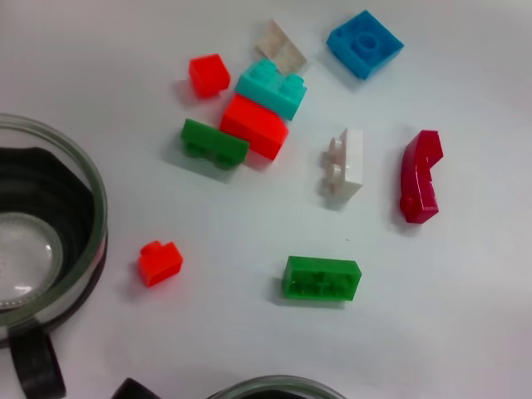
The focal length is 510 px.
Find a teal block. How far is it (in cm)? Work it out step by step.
Position in the image: (279, 93)
Opposite edges: (245, 72), (300, 102)
Size in pixels = √((300 - 245)² + (102 - 72)²) = 63 px
Actual size ≈ 3.0 cm
Depth = focal length × actual size / size in pixels = 510 × 3.0 / 63 = 24.3 cm
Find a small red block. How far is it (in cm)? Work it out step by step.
Position in the image: (161, 261)
Opposite edges: (139, 270), (178, 250)
Size in pixels = √((178 - 139)² + (270 - 250)²) = 44 px
Actual size ≈ 1.7 cm
Depth = focal length × actual size / size in pixels = 510 × 1.7 / 44 = 19.7 cm
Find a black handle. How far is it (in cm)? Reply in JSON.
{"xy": [36, 363], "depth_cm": 15.9}
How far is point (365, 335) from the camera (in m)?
0.225
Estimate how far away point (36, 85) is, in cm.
23.7
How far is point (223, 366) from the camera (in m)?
0.205
